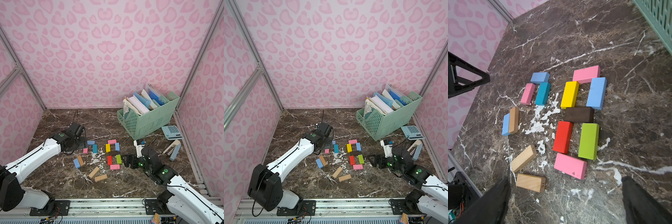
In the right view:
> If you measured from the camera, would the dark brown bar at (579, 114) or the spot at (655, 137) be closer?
spot at (655, 137)
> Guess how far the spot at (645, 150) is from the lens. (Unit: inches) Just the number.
7.4
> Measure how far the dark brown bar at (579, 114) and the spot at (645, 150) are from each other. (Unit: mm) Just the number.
125
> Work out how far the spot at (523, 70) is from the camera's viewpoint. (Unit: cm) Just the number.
46.6
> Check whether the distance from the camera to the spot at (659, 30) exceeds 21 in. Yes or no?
no
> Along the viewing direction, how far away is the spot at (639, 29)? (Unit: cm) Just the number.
25.5
